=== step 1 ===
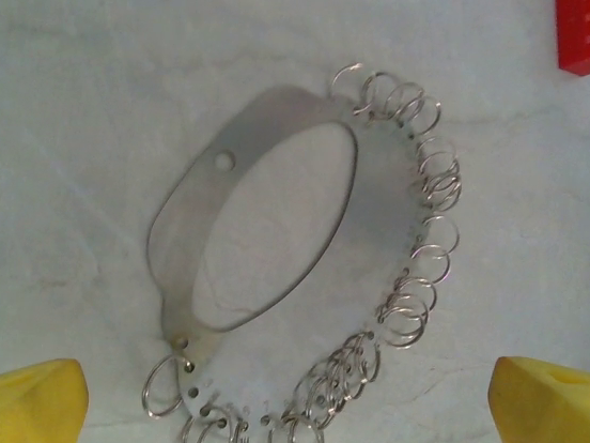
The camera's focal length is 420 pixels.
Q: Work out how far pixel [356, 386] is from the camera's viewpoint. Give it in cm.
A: 20.1 cm.
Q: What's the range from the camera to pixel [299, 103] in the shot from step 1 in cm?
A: 19.7 cm.
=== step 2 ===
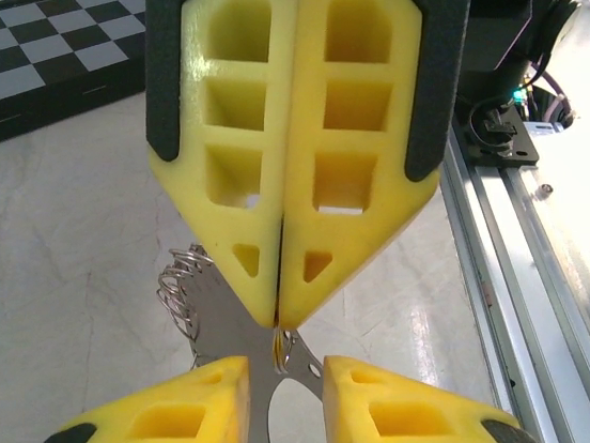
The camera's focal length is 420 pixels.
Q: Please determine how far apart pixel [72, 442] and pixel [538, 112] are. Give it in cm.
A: 52.6 cm.
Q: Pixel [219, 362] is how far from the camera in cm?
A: 8.5 cm.
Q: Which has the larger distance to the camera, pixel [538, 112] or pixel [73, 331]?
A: Pixel [538, 112].
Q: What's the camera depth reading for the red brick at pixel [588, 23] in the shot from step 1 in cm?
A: 29.6 cm.
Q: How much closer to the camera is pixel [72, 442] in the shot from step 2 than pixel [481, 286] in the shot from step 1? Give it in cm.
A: 18.9 cm.
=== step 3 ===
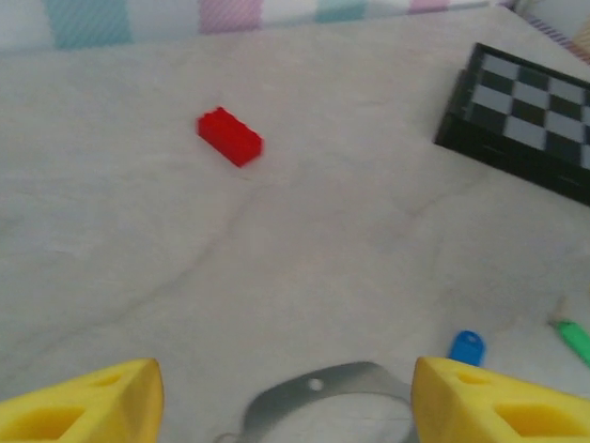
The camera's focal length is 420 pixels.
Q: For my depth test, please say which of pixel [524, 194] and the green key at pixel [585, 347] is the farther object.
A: Pixel [524, 194].
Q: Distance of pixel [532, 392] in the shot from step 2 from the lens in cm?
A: 27.0 cm.
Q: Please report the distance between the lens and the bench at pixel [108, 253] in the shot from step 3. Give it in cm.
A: 32.0 cm.
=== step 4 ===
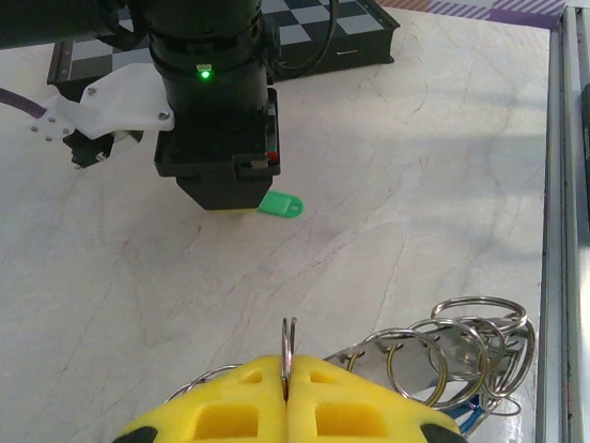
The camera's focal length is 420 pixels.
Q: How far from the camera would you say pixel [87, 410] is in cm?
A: 22.7 cm.
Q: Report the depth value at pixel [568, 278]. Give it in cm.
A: 28.2 cm.
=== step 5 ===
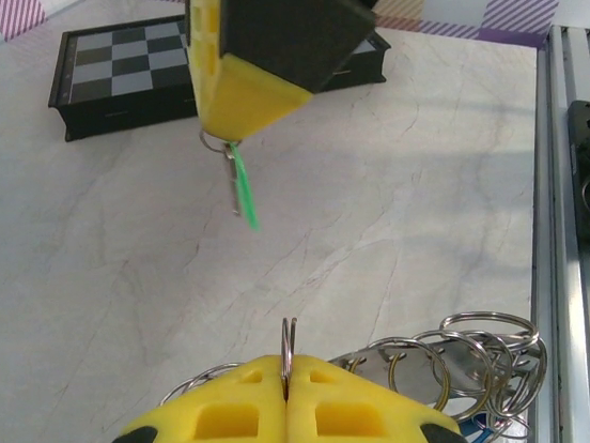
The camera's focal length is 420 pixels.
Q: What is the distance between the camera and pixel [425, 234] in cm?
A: 32.6 cm.
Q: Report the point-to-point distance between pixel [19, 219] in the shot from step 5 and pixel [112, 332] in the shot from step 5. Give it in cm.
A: 15.4 cm.
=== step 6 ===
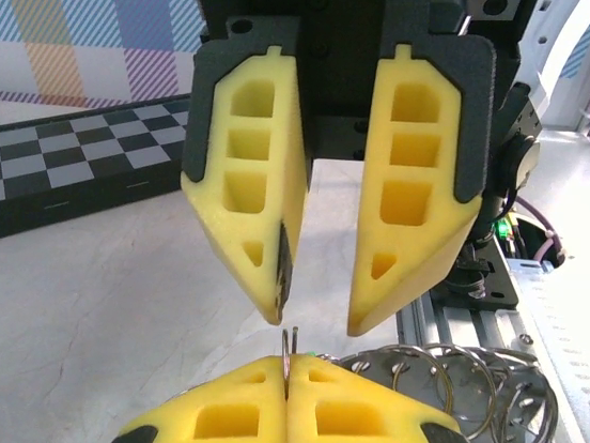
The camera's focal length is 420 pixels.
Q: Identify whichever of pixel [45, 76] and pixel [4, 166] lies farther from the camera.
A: Pixel [45, 76].
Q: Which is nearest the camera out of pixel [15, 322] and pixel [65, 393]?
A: Pixel [65, 393].
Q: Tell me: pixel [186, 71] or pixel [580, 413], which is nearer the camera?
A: Pixel [580, 413].
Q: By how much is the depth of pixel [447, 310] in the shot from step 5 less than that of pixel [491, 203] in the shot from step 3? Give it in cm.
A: 14.3 cm.
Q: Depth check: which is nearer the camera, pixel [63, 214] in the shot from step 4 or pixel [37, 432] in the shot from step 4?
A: Pixel [37, 432] in the shot from step 4.
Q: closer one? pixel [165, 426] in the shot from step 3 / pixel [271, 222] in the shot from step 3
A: Pixel [165, 426] in the shot from step 3.
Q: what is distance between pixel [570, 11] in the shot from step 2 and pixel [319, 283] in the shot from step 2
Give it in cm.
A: 39.5 cm.
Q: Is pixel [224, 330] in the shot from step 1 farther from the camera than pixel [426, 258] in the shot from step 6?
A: Yes.
